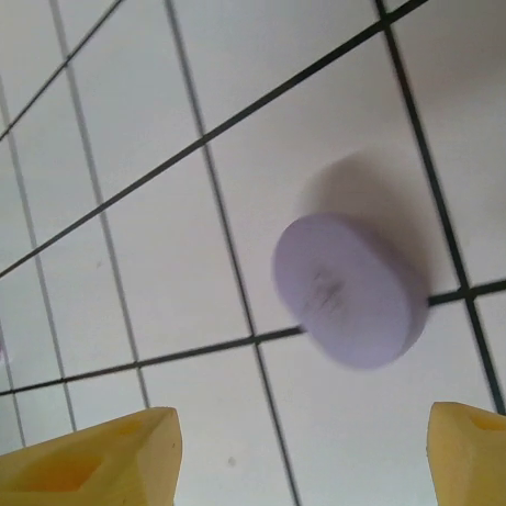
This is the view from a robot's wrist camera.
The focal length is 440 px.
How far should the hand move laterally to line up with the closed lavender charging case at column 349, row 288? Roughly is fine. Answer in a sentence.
With respect to the gripper tips, the lateral displacement of the closed lavender charging case at column 349, row 288 is 16 mm right.
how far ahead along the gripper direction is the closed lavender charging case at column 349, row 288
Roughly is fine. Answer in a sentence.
Only counting the approach direction, the closed lavender charging case at column 349, row 288 is forward of the fingertip plane by 56 mm.
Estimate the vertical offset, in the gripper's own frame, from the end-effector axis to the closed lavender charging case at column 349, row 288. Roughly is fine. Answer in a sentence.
According to the wrist camera, the closed lavender charging case at column 349, row 288 sits relative to the claw's center line at 3 mm up.
